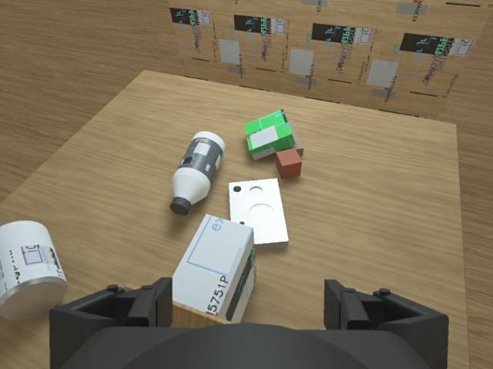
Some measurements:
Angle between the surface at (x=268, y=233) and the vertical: 90 degrees
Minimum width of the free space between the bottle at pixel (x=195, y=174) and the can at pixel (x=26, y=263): 16cm
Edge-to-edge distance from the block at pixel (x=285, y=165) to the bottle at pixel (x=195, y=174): 9cm
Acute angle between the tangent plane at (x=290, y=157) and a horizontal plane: 0 degrees
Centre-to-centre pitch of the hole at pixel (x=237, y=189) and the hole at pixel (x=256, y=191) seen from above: 3cm
